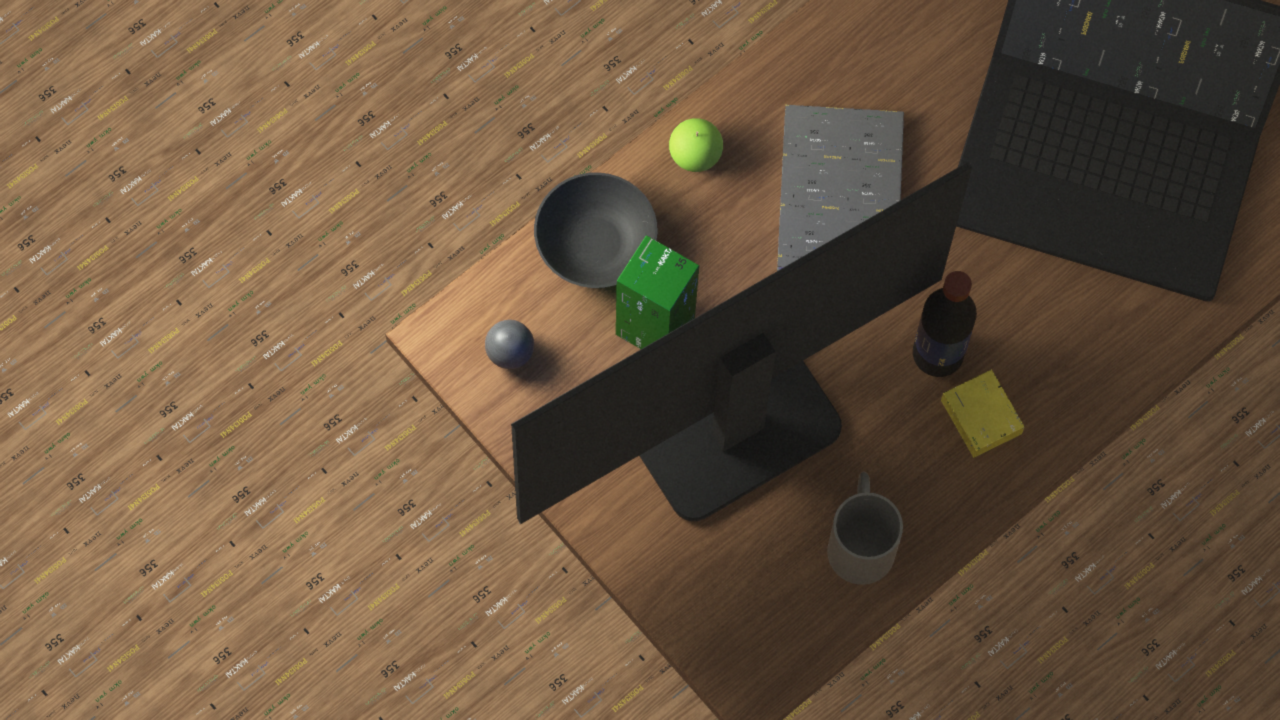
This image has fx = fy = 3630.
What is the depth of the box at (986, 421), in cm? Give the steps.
Real size ≈ 8.2 cm
Endpoints: (965, 382), (999, 444)
Size in the image = sqrt((999 - 965)^2 + (444 - 382)^2) = 71 px
Distance from the camera = focal length * real size / size in the image = 3630 * 8.2 / 71 = 419.2 cm
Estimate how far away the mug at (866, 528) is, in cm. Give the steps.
Real size ≈ 10.6 cm
Endpoints: (851, 582), (877, 494)
Size in the image = sqrt((877 - 851)^2 + (582 - 494)^2) = 92 px
Distance from the camera = focal length * real size / size in the image = 3630 * 10.6 / 92 = 418.2 cm
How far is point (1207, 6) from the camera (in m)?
4.130
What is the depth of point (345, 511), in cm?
496.0
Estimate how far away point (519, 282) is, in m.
4.197
